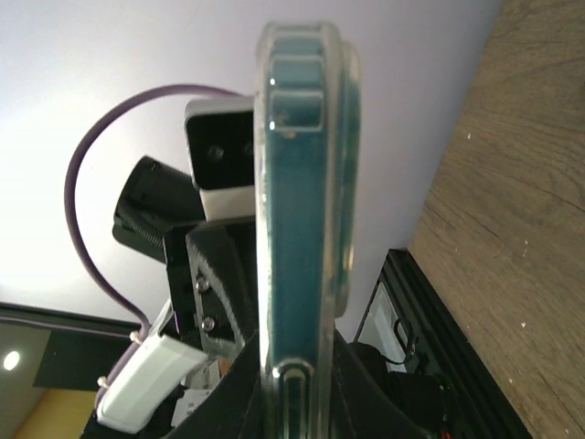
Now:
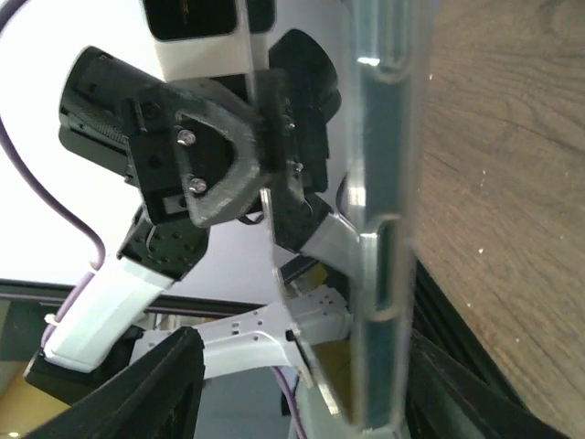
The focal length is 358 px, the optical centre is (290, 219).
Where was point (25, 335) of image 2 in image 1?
[61, 363]
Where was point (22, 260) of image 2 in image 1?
[66, 292]
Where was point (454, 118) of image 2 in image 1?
[494, 181]
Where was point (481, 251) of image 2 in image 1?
[523, 325]
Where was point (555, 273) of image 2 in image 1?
out of view
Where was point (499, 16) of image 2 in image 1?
[541, 86]
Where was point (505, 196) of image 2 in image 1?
[549, 271]
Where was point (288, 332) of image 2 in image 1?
hidden
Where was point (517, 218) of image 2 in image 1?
[564, 297]
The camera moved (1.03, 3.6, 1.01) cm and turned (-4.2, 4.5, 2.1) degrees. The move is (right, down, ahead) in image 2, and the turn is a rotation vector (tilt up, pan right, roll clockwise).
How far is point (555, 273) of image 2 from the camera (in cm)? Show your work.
Same point in image 1: out of view, so can't triangulate
Depth ≈ 26.6 cm
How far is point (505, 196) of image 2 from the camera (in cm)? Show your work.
Same point in image 1: (549, 271)
Lens distortion: small
With the camera's turn undone = (549, 271) rotated by (4.2, -4.5, -2.1) degrees = (508, 234)
Parallax in y = 234 − 196 = 38 px
Pixels from centre = 234 − 219 = 15 px
Depth = (focal length × move down − pixels from centre × move ahead) / parallax = (358 × 3.6 − 15 × 1.01) / 38 = (1288.8 − 15.15) / 38 = 1273.65 / 38 = 33.5 cm
